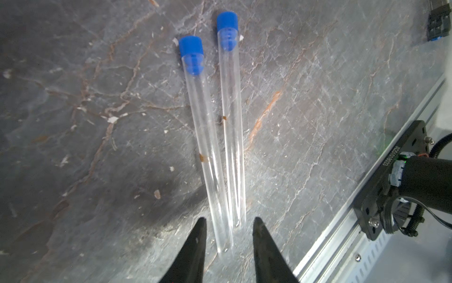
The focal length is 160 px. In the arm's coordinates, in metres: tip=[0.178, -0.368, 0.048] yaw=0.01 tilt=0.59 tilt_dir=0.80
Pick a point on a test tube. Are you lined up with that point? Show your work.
Test tube: at (226, 19)
Going straight down, the gripper lands at: (209, 202)
Error right in the image ≈ 0.011 m
Error up in the image ≈ 0.130 m
Image right, in the arm's axes = (cos(yaw), sin(yaw)) = (cos(0.01), sin(0.01)) = (1.000, 0.010)
Image up, in the arm's axes = (-sin(yaw), cos(yaw)) = (-0.010, 1.000)
Move = error right × image right + error up × image up = 0.011 × (1.000, 0.010) + 0.130 × (-0.010, 1.000) = (0.010, 0.130) m
Target = tip + move = (0.178, -0.368) + (0.010, 0.130) = (0.188, -0.238) m
Length of the move = √(0.010² + 0.130²) = 0.130 m
Lined up (within 0.02 m)? 0.130 ≥ 0.02, so no
